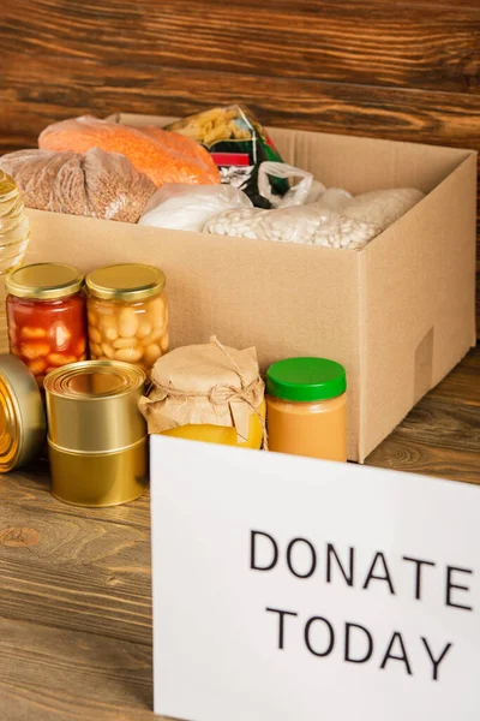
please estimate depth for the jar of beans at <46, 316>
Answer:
1.52 m
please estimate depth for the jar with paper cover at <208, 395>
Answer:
1.43 m
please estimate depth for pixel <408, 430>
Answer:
1.58 m
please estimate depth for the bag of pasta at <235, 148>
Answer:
1.73 m
